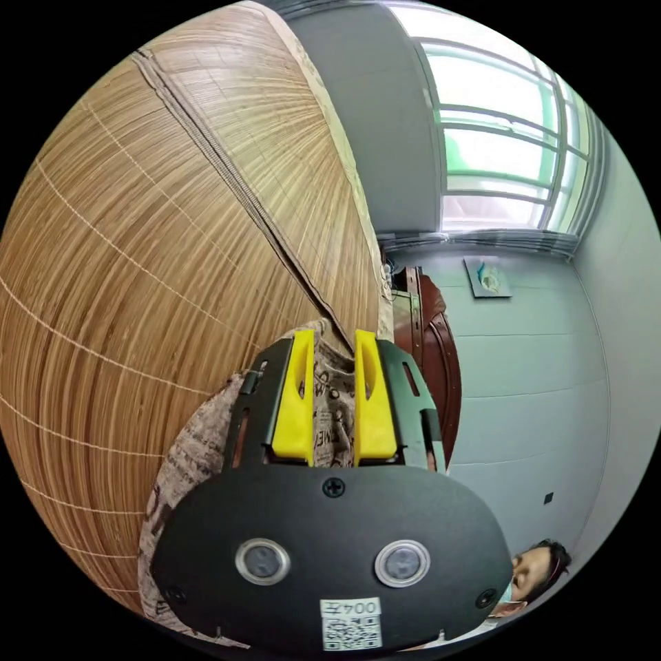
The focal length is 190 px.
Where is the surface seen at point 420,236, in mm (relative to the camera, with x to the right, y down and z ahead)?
(1090, -1281, 2150)

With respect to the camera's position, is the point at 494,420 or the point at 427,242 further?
the point at 427,242

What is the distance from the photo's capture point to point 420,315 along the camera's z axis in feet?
5.820

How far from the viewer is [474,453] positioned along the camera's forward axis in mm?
1416

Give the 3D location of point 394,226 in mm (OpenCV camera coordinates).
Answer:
(757, -1398, 2158)

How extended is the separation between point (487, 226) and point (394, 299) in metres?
1.768

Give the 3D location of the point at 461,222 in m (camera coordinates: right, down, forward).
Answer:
(1.664, -1.497, 1.966)

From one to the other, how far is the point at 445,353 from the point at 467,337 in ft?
1.447

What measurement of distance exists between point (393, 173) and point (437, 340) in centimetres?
176.9

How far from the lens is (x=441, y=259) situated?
2.265 meters

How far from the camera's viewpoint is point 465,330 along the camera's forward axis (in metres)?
1.870

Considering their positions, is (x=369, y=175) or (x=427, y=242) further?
(x=427, y=242)

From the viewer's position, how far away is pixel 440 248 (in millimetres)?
2252

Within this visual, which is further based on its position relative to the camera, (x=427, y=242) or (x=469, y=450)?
(x=427, y=242)

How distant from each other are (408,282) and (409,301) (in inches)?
10.73

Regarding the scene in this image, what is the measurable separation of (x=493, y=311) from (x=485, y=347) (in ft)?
1.535

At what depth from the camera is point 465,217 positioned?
74.08 inches

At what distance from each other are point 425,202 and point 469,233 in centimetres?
73.4

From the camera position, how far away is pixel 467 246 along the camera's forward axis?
2.082 meters

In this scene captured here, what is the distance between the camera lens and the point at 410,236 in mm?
2181

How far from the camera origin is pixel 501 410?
4.774ft
